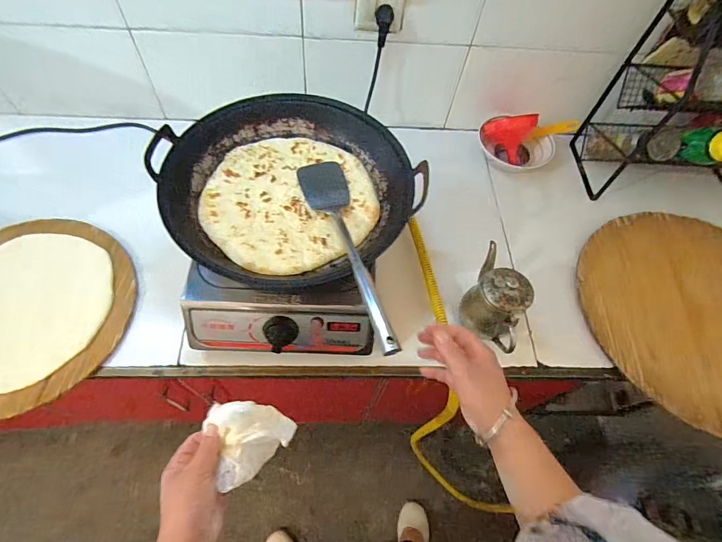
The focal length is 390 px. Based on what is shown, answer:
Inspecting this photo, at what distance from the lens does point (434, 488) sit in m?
1.228

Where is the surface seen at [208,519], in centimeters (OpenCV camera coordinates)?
(-15.3, 24.8, 38.3)

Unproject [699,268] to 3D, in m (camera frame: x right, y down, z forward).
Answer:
(0.661, -0.004, 0.792)

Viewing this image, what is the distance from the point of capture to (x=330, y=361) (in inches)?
25.56

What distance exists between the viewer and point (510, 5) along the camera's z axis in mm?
730

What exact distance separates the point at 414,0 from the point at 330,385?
1.080 m

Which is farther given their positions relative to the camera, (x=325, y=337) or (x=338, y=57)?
(x=338, y=57)

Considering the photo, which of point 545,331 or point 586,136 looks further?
point 586,136

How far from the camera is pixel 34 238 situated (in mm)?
683

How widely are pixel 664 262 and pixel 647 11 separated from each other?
1.492 ft

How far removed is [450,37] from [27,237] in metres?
0.878

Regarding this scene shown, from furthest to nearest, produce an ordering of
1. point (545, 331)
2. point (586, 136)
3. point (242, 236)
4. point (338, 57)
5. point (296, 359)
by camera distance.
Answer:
point (586, 136) > point (338, 57) > point (545, 331) > point (296, 359) > point (242, 236)

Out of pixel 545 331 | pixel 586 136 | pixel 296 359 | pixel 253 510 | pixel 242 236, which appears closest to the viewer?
pixel 242 236

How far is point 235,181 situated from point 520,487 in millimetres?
560

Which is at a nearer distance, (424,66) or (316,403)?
(424,66)

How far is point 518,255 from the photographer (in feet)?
2.604

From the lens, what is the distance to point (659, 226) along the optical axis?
2.747 feet

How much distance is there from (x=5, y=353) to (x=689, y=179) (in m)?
1.403

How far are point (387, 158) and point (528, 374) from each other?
0.443 m

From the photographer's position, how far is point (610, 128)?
2.851 feet

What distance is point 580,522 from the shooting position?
0.339 metres

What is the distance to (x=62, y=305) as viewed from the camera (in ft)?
2.116

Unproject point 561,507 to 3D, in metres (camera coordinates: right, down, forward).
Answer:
(0.174, 0.206, 0.347)
